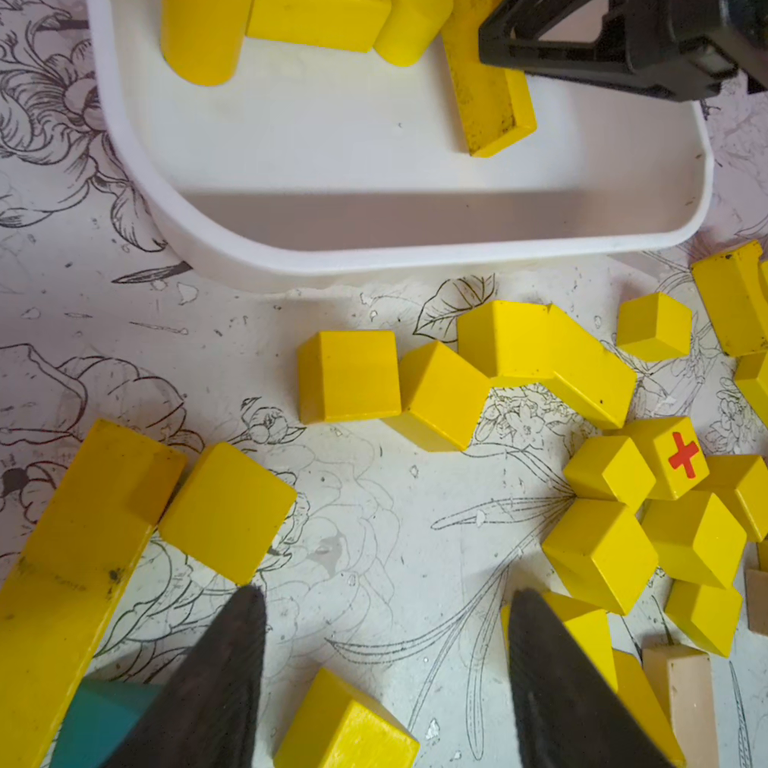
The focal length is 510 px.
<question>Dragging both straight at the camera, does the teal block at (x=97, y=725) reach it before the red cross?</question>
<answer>yes</answer>
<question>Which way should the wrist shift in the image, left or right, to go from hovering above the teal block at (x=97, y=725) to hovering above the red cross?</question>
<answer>right</answer>
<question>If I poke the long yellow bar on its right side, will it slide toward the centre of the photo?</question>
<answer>no</answer>
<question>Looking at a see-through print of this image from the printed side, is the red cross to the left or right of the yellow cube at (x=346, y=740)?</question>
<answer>right</answer>
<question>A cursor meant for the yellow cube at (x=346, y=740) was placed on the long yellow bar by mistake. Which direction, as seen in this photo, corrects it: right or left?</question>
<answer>right</answer>
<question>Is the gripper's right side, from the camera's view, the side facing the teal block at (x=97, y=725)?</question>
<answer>no</answer>
